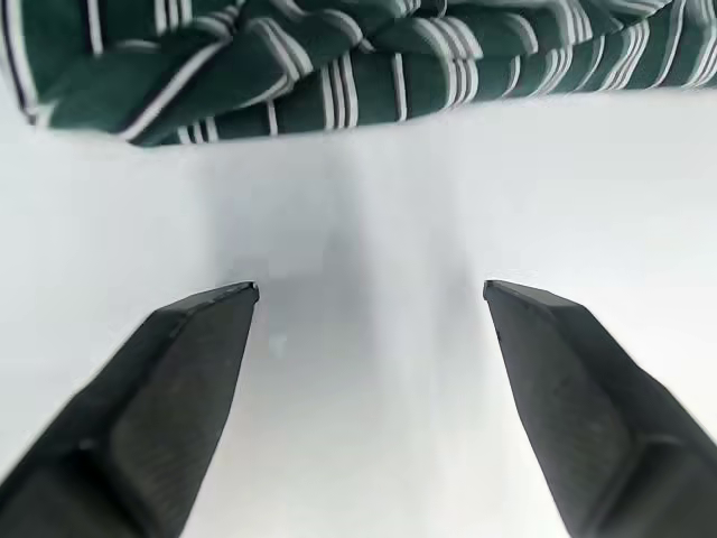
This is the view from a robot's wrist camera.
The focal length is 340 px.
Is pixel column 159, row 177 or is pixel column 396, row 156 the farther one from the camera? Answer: pixel column 396, row 156
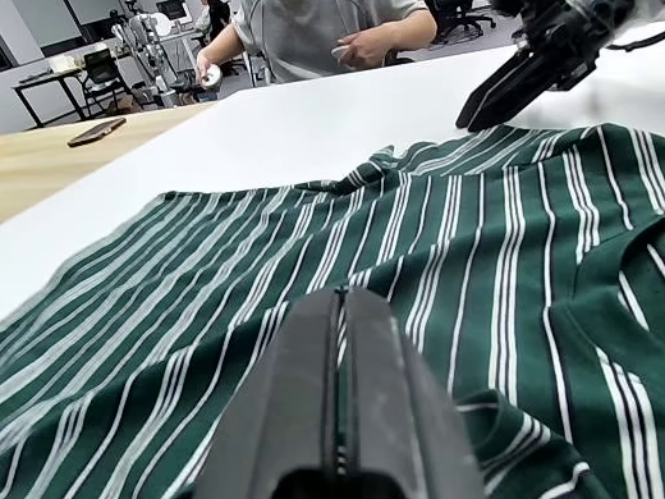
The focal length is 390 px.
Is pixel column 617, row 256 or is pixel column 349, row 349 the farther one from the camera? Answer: pixel column 617, row 256
